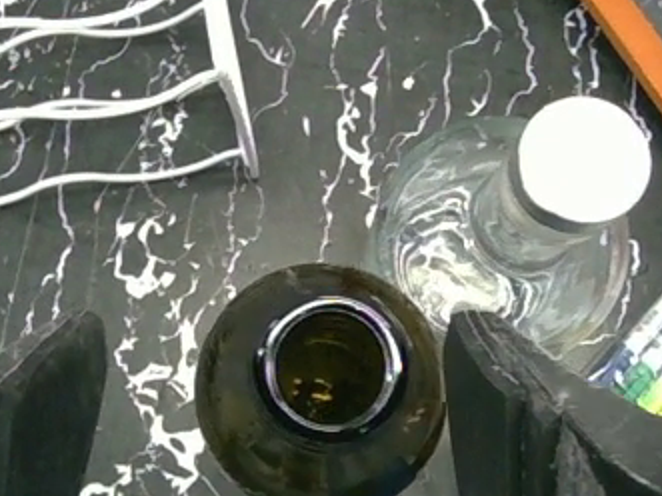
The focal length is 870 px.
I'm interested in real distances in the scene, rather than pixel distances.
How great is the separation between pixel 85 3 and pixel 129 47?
0.119 ft

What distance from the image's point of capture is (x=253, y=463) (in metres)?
0.241

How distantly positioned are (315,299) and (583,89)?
29.3 cm

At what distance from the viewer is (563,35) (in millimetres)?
472

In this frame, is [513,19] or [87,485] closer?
[87,485]

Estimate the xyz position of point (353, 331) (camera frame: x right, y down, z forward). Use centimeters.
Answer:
(0.5, 2.1, 22.2)

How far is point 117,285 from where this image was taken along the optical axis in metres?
0.440

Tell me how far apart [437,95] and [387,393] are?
27.9 cm

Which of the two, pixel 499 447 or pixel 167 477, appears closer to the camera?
pixel 499 447

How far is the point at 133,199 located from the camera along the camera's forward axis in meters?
0.448

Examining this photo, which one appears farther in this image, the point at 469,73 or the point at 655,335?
the point at 469,73

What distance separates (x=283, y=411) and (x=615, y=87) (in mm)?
326

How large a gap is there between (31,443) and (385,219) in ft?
0.742

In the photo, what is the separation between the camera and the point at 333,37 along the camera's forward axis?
1.535 ft

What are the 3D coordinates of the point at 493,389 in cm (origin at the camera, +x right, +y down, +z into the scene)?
(2.1, 1.8, 11.4)

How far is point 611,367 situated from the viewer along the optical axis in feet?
1.396

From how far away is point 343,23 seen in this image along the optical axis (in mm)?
470

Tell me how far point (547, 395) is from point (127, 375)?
355 millimetres

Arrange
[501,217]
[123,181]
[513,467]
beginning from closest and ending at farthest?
[513,467] < [501,217] < [123,181]

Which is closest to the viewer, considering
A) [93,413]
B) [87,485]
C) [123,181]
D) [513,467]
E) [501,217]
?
[513,467]

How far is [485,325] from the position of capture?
5.29 inches

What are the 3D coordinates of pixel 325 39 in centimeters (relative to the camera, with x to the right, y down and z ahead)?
(-0.3, -11.3, 46.8)

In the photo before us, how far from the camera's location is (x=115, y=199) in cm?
44.8
